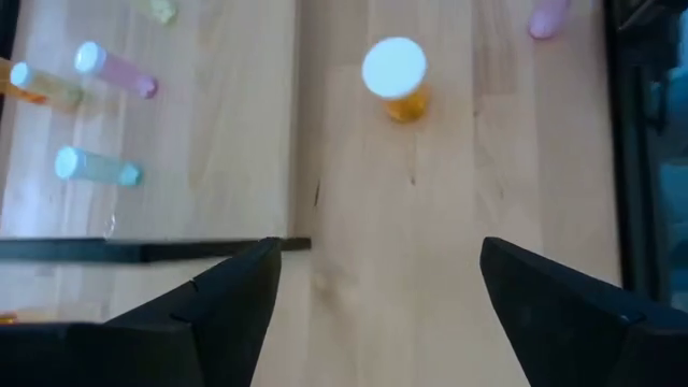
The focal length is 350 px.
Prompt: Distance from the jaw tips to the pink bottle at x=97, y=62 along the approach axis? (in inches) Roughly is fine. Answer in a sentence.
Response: Only counting the approach direction, the pink bottle at x=97, y=62 is forward of the fingertip plane by 8 in.

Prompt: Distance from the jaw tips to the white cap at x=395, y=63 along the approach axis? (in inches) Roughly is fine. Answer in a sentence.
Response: Only counting the approach direction, the white cap at x=395, y=63 is forward of the fingertip plane by 7 in.

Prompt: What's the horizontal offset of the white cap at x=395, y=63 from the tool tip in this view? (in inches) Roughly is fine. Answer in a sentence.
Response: Seen from the wrist camera, the white cap at x=395, y=63 is offset from the fingertips by 1 in to the right.

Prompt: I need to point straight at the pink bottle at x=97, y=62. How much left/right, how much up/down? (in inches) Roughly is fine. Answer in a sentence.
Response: Relative to where the gripper currently aims, the pink bottle at x=97, y=62 lies 9 in to the left and 2 in up.

